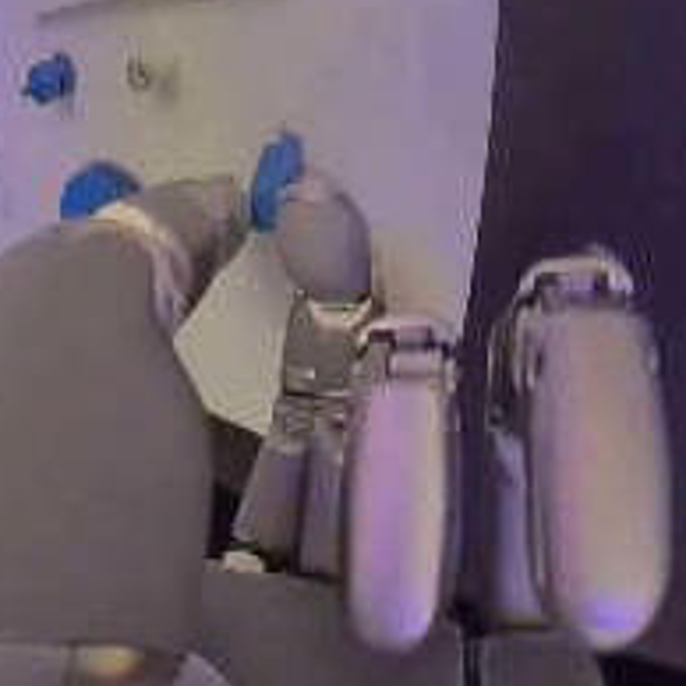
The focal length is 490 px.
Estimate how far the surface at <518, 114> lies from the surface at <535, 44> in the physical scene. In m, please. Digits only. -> 0.016
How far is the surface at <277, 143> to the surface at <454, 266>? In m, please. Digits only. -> 0.063
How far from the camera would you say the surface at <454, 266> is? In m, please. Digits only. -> 0.153
